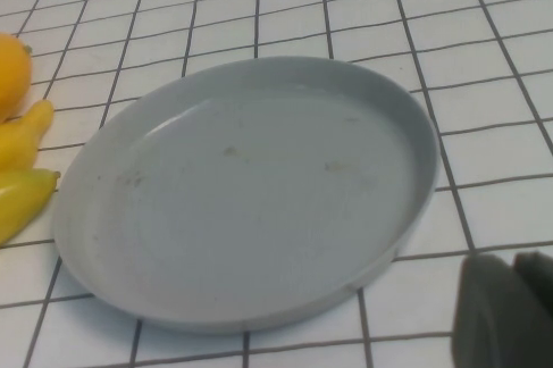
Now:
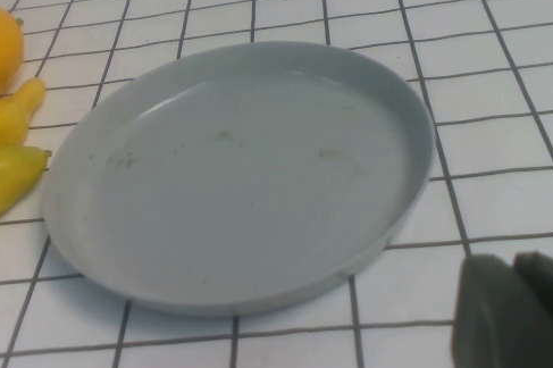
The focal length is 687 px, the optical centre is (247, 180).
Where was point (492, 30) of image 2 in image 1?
[494, 38]
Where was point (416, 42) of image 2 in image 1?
[418, 53]
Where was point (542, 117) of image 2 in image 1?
[546, 124]
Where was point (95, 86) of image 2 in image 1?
[102, 106]
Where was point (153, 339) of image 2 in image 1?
[165, 357]
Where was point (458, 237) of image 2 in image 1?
[465, 248]
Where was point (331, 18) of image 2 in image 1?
[333, 31]
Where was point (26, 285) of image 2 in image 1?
[39, 306]
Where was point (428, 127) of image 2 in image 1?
[433, 138]
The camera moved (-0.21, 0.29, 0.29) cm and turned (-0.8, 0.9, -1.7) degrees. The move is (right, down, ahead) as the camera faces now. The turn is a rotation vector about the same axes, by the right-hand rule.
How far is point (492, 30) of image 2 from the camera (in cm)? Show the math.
Match in image 1: (494, 38)
Lens distortion: small
Without the rotation = (494, 38) rotated by (0.8, -0.9, 1.7) degrees = (487, 36)
Shift in y = 36 - 30 = 6 px, too small to triangulate
Estimated depth ≈ 41.5 cm
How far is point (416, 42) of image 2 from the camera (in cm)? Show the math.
Match in image 1: (418, 53)
Lens distortion: small
Without the rotation = (418, 53) rotated by (0.8, -0.9, 1.7) degrees = (411, 49)
Shift in y = 49 - 42 = 7 px, too small to triangulate
Estimated depth ≈ 42.0 cm
